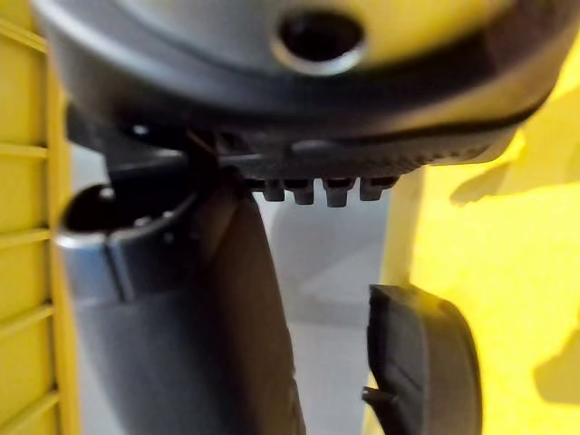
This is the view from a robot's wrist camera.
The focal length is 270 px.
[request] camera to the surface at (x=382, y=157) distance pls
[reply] 0.065 m
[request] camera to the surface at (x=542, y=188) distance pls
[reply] 0.140 m
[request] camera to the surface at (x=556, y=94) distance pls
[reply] 0.132 m
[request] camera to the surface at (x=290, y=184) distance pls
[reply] 0.103 m
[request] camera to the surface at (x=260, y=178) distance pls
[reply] 0.075 m
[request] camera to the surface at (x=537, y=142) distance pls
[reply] 0.144 m
